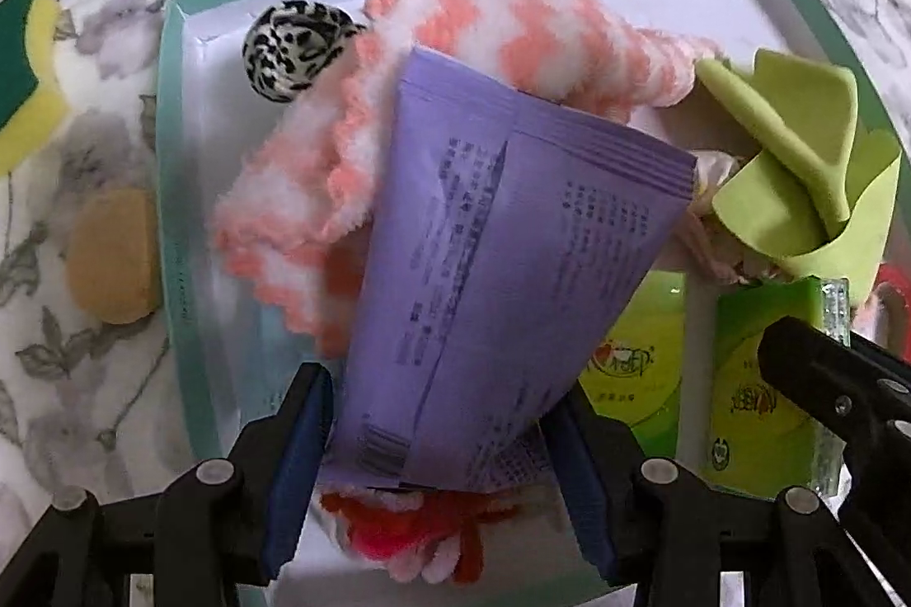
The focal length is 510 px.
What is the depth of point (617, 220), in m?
0.091
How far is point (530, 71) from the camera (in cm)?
9.6
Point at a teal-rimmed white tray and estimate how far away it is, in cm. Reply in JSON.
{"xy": [173, 207], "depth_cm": 14.7}
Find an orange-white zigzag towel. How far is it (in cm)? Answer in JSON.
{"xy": [500, 33], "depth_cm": 9.5}
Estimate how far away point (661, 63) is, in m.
0.126
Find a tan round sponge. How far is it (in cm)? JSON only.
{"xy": [113, 256], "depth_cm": 14.9}
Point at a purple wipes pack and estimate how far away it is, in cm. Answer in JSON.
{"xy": [500, 256], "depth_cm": 9.0}
